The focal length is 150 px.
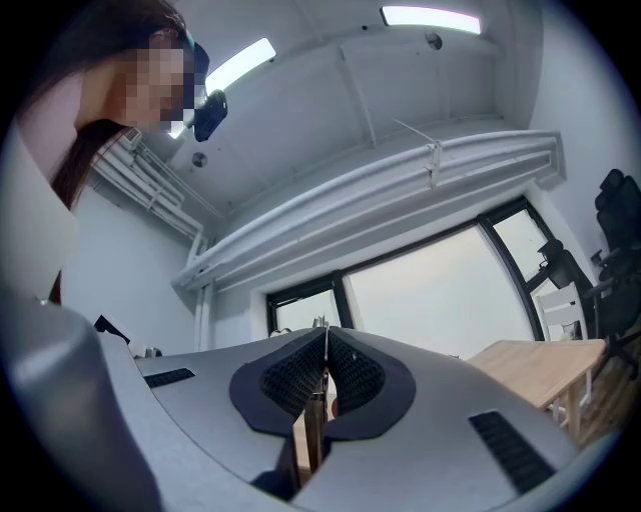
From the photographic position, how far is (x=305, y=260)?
1.43m

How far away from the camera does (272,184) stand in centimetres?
208.0

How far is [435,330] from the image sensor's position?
1.03 meters

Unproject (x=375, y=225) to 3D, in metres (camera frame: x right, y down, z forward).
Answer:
(0.435, -0.253, 1.298)

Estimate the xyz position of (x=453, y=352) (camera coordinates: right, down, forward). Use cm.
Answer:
(104.7, 81.8, 88.8)

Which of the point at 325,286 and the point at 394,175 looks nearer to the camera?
the point at 394,175

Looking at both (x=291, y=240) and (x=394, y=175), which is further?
(x=291, y=240)

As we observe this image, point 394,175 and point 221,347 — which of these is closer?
point 394,175

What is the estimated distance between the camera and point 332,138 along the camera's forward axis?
65.57 inches

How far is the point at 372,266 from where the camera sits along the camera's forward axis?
1.49 metres

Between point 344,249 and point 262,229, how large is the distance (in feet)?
2.27

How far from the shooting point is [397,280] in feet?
4.43

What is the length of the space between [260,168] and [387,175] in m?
1.74

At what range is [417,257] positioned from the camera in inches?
53.32

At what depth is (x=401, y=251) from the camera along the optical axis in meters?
1.39

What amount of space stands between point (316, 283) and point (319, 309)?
0.28m

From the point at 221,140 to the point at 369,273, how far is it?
235.4 cm
